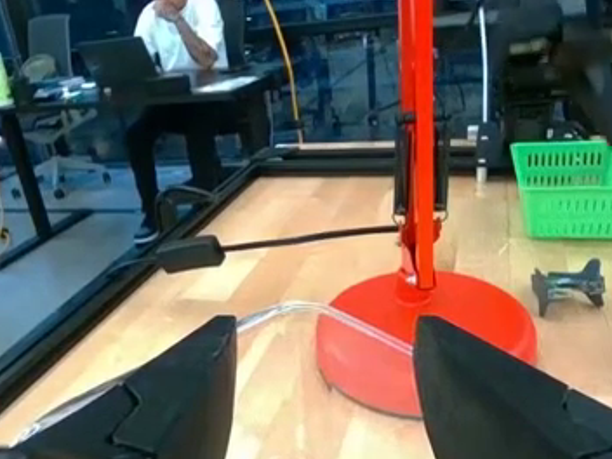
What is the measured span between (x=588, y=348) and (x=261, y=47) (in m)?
3.106

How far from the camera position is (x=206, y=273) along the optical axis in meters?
0.566

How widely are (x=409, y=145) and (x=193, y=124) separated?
2.231m

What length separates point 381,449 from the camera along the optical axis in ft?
1.083

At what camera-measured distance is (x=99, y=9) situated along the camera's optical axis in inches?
137.36

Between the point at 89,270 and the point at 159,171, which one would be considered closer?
the point at 89,270

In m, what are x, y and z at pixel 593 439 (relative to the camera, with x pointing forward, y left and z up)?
(0.063, -0.031, -0.023)

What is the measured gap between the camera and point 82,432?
0.060 metres

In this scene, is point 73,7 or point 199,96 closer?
point 199,96

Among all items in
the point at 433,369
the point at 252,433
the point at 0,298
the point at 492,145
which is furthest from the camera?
the point at 0,298

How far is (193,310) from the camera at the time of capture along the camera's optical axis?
1.641 feet

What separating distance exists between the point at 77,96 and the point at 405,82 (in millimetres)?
2312

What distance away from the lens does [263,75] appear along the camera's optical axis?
2.461m

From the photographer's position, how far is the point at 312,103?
3540 millimetres

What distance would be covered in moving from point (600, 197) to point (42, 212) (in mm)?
3031

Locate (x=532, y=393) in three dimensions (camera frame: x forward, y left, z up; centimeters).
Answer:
(7.4, -2.9, -2.1)

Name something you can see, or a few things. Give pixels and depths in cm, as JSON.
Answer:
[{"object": "desk", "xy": [232, 86], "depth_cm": 225.4}]

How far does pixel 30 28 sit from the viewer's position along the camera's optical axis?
3.412 meters
